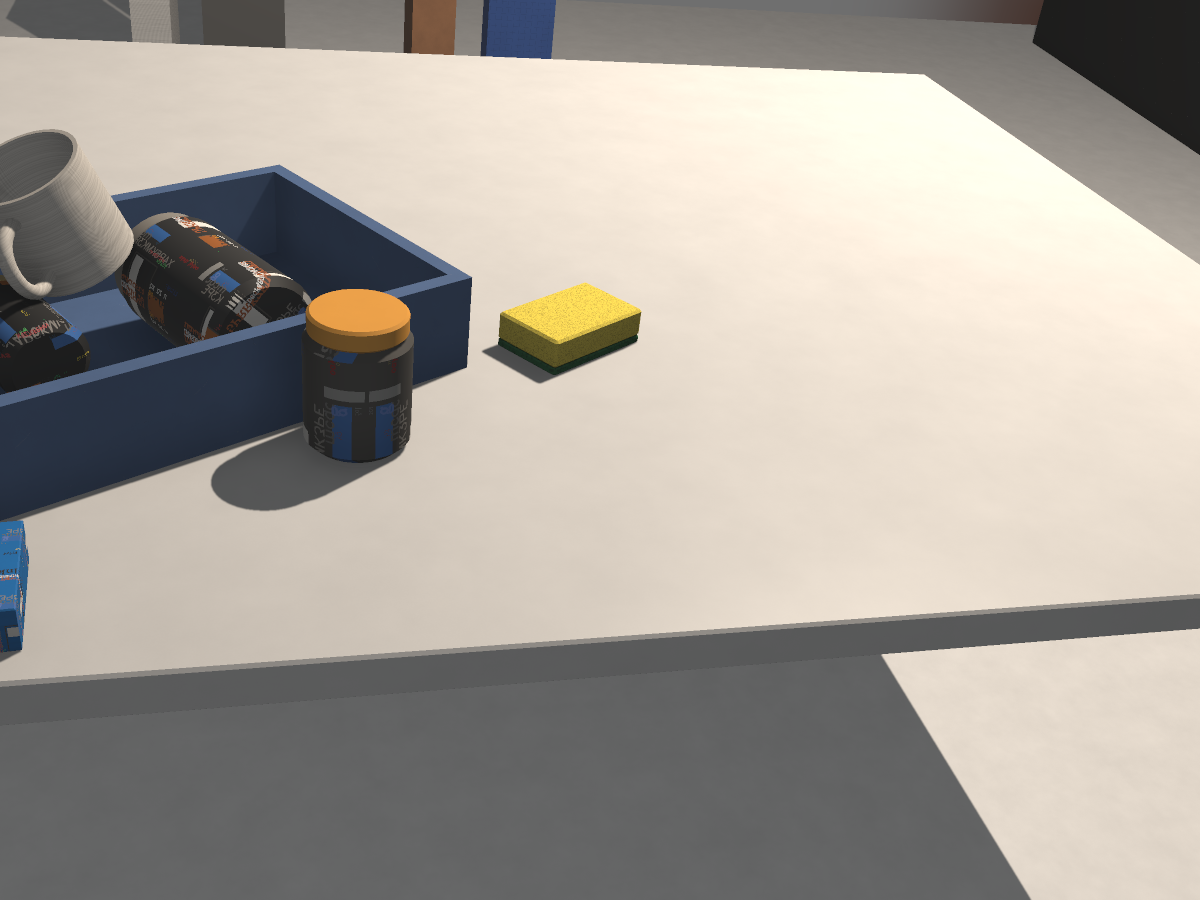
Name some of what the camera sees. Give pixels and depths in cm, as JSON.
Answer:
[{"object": "mug", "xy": [56, 218], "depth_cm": 86.1}]

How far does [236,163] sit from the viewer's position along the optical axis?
4.252ft

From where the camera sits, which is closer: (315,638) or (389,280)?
(315,638)

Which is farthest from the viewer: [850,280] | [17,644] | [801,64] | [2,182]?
[801,64]

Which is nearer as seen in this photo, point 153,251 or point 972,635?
point 972,635

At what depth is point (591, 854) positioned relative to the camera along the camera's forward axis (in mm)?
1576

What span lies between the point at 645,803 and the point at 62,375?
102.1 centimetres

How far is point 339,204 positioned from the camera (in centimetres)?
104.0

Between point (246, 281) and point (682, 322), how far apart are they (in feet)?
1.241

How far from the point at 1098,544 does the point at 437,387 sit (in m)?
0.475

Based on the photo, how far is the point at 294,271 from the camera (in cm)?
109.3

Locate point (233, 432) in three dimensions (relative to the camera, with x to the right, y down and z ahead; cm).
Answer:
(-24.3, -1.2, 86.1)

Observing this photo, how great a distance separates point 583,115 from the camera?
1545 millimetres

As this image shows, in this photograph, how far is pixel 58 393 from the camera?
0.758 m

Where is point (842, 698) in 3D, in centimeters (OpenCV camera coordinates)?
(34.7, 35.6, 186.4)

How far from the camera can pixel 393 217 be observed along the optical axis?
122.1 centimetres

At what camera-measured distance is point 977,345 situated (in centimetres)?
111.7

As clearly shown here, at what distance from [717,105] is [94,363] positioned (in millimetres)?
947
